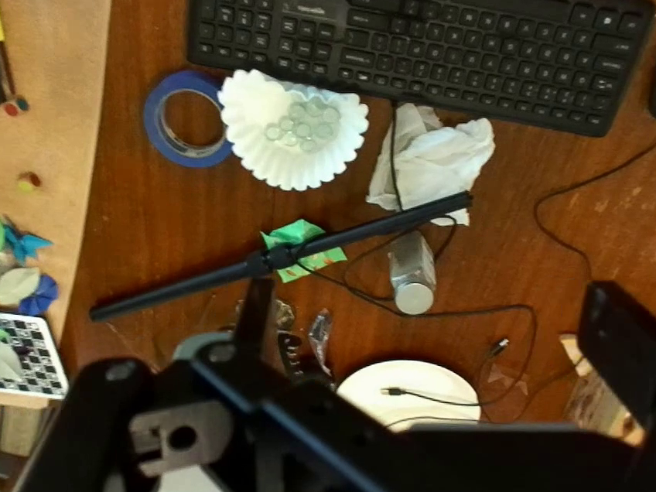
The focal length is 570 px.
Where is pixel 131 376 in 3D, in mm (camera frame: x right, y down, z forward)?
(-37, 24, 105)

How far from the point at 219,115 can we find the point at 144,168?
0.122 meters

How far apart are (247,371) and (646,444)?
2.63 inches

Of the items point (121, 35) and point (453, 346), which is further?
point (453, 346)

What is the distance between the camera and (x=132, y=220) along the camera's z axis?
0.728m

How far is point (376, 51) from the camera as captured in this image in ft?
1.878

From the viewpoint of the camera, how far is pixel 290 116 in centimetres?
61.3

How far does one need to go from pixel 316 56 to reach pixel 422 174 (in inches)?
7.08

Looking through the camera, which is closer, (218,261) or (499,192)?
(499,192)

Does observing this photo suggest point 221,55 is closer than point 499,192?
Yes

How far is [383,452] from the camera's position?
8.2 centimetres

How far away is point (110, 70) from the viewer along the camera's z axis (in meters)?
0.617

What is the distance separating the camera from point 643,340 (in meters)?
0.131

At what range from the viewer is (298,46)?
573 millimetres

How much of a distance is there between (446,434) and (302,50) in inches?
21.01

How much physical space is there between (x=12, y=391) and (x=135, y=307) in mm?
305

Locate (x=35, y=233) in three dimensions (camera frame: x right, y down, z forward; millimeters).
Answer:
(-385, -17, 740)

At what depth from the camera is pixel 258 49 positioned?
57.8cm

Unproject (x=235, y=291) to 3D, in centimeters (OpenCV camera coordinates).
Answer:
(-12.6, 6.2, 77.2)

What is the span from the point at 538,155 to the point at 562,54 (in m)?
0.121

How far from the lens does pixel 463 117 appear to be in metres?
0.623

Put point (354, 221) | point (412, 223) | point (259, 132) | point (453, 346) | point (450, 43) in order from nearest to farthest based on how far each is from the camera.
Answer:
point (450, 43)
point (259, 132)
point (412, 223)
point (354, 221)
point (453, 346)

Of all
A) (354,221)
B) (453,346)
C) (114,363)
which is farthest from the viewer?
(453,346)
